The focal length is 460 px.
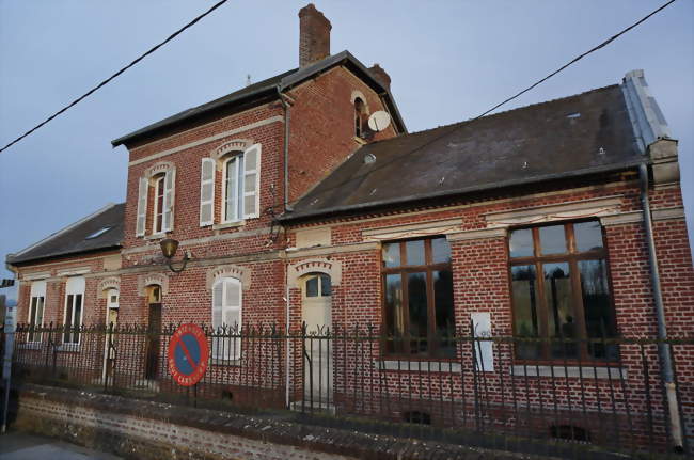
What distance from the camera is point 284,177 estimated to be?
11.1m

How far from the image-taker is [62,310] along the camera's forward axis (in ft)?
52.7

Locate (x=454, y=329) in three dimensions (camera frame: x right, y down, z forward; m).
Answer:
(2.00, 1.85, 8.53)

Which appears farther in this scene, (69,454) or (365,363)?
(365,363)

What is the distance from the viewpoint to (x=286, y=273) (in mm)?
10555

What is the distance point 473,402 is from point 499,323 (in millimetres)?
1441

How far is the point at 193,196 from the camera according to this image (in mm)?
12562

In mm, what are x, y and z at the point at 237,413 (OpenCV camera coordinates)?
(-1501, 2520, 6285)

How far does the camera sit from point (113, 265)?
14.7 meters

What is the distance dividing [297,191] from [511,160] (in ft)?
16.9

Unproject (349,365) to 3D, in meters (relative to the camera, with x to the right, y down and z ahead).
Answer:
(0.05, 2.77, 9.34)

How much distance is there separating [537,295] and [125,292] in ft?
37.7

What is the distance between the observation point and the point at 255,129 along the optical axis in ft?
38.5

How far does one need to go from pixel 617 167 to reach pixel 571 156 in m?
1.17

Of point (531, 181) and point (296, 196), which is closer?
point (531, 181)

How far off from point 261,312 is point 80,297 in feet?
28.8

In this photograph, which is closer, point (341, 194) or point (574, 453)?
point (574, 453)

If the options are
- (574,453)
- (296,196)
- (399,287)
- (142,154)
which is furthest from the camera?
(142,154)

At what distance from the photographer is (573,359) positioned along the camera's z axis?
7273 mm

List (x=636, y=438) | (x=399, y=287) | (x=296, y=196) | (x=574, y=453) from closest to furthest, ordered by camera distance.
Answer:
(x=574, y=453) → (x=636, y=438) → (x=399, y=287) → (x=296, y=196)

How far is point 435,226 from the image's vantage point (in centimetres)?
877

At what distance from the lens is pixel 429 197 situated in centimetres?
864

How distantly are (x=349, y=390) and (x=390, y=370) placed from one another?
4.13 ft
